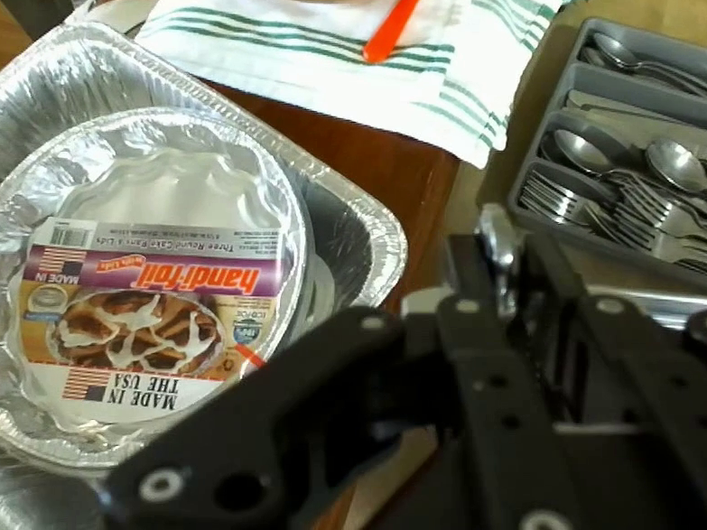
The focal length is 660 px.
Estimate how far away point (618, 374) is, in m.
0.101
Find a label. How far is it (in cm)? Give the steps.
Location: (148, 298)
Edges: (141, 421), (152, 224)
Size in the image = √((152 − 141)² + (421 − 224)²) = 197 px
True size ≈ 12.9 cm
Depth = focal length × true size ÷ size in the image = 660 × 12.9 ÷ 197 = 43.2 cm
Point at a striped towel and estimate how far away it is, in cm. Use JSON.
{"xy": [273, 45], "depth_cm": 54.2}
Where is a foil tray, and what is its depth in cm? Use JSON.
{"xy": [84, 75], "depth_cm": 49.4}
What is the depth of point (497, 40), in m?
0.551
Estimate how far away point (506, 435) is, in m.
0.085
